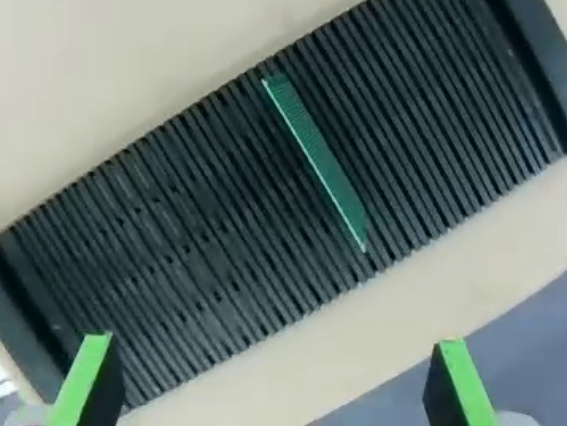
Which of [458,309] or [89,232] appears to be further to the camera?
[458,309]

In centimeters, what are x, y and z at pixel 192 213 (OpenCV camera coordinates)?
(-6.6, 0.1, 40.9)

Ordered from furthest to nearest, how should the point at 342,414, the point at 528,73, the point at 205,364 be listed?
the point at 342,414 → the point at 205,364 → the point at 528,73

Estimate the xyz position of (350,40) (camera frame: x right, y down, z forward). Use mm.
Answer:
(48, -123, 392)

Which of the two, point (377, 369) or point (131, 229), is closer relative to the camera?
point (131, 229)

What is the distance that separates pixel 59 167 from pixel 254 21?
18.9 cm

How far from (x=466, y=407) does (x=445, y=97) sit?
1.048 feet

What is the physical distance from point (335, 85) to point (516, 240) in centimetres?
19.7

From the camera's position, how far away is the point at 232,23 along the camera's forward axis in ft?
1.338

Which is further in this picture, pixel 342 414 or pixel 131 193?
pixel 342 414

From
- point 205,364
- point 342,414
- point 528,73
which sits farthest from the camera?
point 342,414

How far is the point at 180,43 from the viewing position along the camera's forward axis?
1.341ft

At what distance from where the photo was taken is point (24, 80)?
0.408m

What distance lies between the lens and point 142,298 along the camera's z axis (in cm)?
41.6

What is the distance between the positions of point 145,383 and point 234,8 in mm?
298

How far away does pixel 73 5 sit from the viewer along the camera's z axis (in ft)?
1.314

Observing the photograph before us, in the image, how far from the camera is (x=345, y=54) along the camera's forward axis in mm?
393

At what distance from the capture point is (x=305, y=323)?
443 mm

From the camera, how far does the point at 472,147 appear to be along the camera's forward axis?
15.97 inches

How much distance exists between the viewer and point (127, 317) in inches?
16.45

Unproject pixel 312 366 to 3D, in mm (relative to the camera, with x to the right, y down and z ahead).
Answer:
(24, 124, 449)

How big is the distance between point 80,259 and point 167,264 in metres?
0.068

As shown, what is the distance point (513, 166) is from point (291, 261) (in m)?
0.184
